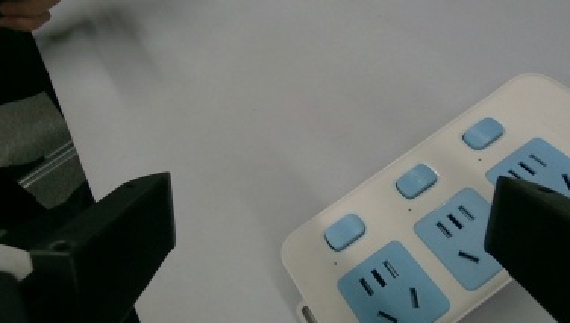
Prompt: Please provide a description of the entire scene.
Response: A white power strip with light blue outlet panels and matching blue buttons lies on a plain, pale surface. Two black gripper fingers extend into view from the left and right sides. Part of a hand is visible in the upper left corner, above a darker area beyond the edge of the surface.

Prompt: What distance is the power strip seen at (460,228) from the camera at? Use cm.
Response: 14.0

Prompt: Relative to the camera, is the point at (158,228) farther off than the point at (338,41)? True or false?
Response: False.

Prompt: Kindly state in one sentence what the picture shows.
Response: The picture shows a white and blue power strip on a pale surface, viewed between two black gripper fingers.

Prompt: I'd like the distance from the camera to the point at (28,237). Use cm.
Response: 38.5

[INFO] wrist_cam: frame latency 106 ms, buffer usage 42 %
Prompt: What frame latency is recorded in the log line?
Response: The recorded frame latency is 106 ms.

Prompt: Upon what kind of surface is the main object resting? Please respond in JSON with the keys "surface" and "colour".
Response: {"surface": "plain, flat surface", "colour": "pale grey"}

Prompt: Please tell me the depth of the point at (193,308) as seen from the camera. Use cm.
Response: 18.6

